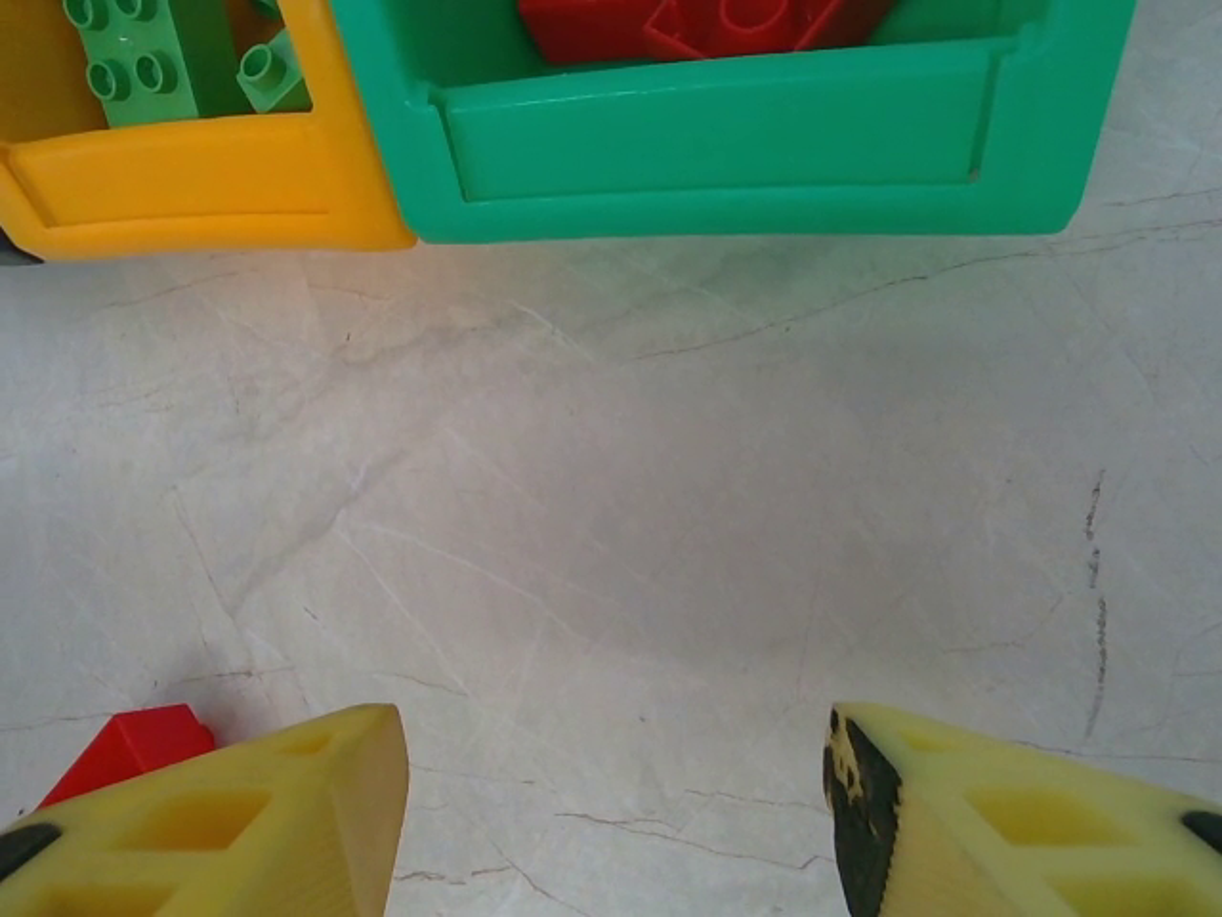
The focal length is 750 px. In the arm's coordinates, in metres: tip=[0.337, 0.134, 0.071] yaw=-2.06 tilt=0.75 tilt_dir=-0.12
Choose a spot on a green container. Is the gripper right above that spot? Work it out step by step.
Green container: pixel (957, 125)
Going straight down, the gripper lands at: (709, 702)
Offset right in the image ≈ 0.051 m
Offset up in the image ≈ 0.088 m
Image right, in the arm's axes = (cos(yaw), sin(yaw)) = (cos(-2.06), sin(-2.06)) = (-0.470, -0.883)
Image up, in the arm's axes = (-sin(yaw), cos(yaw)) = (0.883, -0.470)
Move = offset right × image right + offset up × image up = 0.051 × (-0.470, -0.883) + 0.088 × (0.883, -0.470) = (0.054, -0.086) m
New position = tip + move = (0.337, 0.134) + (0.054, -0.086) = (0.391, 0.048) m
Length of the move = √(0.054² + (-0.086)²) = 0.102 m
Lined up (within 0.02 m)? 0.102 ≥ 0.02, so no
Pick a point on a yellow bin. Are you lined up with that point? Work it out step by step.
Yellow bin: pixel (249, 180)
Going straight down, the gripper lands at: (709, 702)
Offset right in the image ≈ -0.086 m
Offset up in the image ≈ 0.109 m
Image right, in the arm's axes = (cos(yaw), sin(yaw)) = (cos(-2.06), sin(-2.06)) = (-0.470, -0.883)
Image up, in the arm's axes = (-sin(yaw), cos(yaw)) = (0.883, -0.470)
Move = offset right × image right + offset up × image up = -0.086 × (-0.470, -0.883) + 0.109 × (0.883, -0.470) = (0.137, 0.025) m
New position = tip + move = (0.337, 0.134) + (0.137, 0.025) = (0.474, 0.159) m
Length of the move = √(0.137² + 0.025²) = 0.139 m
Lined up (within 0.02 m)? 0.139 ≥ 0.02, so no
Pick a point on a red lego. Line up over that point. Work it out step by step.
Red lego: pixel (690, 29)
Going straight down, the gripper lands at: (709, 702)
Offset right in the image ≈ 0.007 m, ignoring height (the point only appears left of the landing spot because of the viewpoint)
Offset up in the image ≈ 0.131 m
Image right, in the arm's axes = (cos(yaw), sin(yaw)) = (cos(-2.06), sin(-2.06)) = (-0.470, -0.883)
Image up, in the arm's axes = (-sin(yaw), cos(yaw)) = (0.883, -0.470)
Move = offset right × image right + offset up × image up = 0.007 × (-0.470, -0.883) + 0.131 × (0.883, -0.470) = (0.112, -0.068) m
New position = tip + move = (0.337, 0.134) + (0.112, -0.068) = (0.449, 0.066) m
Length of the move = √(0.112² + (-0.068)²) = 0.131 m
Lined up before moving (within 0.02 m)? 0.131 ≥ 0.02, so no
